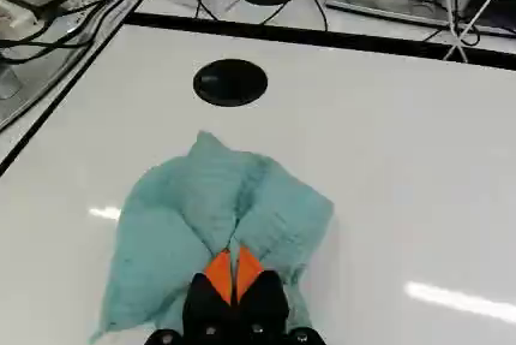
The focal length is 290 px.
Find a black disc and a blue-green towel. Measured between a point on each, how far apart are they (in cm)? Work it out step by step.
Black disc: at (227, 83), depth ≈ 33.2 cm
Blue-green towel: at (216, 197), depth ≈ 21.9 cm
Offset across the image ≈ 14.0 cm
Depth offset = 33.2 - 21.9 = 11.3 cm
Distance = √(offset across the image² + depth offset²) = √(14.0² + 11.3²) = 18.0 cm
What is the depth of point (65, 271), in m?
0.22
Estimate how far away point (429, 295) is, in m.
0.21
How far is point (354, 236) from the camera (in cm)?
23.4
